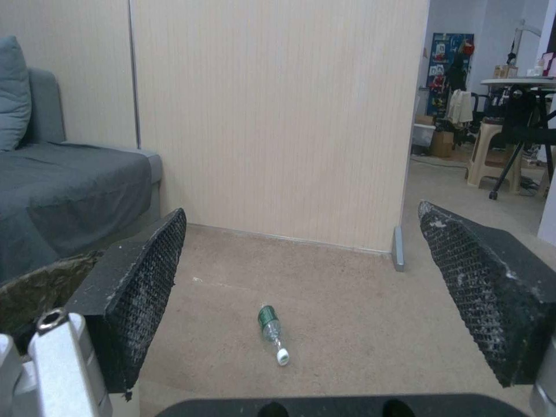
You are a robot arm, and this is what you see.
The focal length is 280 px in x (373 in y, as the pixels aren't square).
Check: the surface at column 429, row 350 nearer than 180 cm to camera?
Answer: Yes
